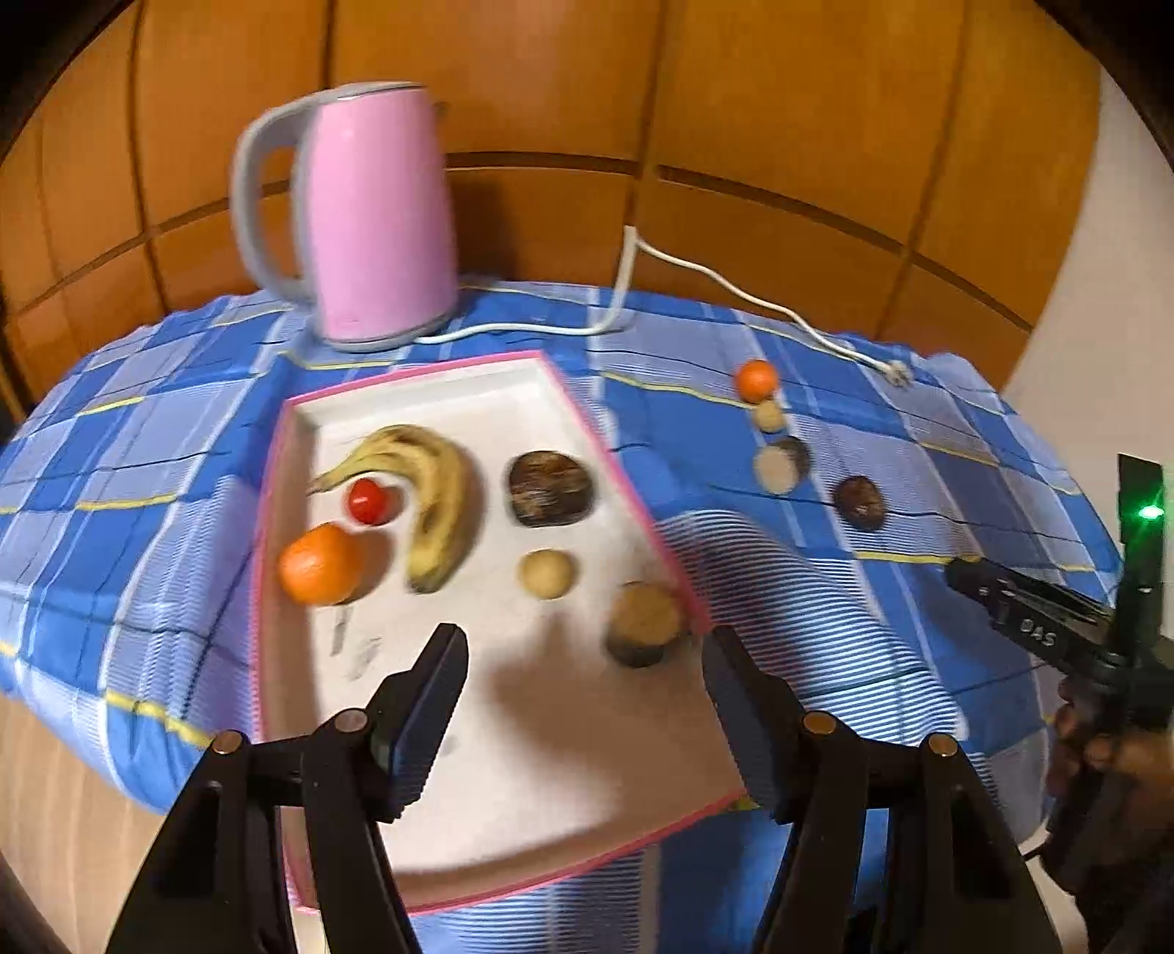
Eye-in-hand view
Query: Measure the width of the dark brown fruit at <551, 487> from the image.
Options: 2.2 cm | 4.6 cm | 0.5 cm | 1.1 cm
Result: 4.6 cm
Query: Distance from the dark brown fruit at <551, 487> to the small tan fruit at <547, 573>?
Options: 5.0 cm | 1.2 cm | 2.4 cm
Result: 5.0 cm
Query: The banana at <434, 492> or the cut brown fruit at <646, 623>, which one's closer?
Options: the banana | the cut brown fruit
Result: the cut brown fruit
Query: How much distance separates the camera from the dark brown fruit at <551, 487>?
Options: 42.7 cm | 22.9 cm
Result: 22.9 cm
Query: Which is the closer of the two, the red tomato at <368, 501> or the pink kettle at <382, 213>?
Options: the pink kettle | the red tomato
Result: the red tomato
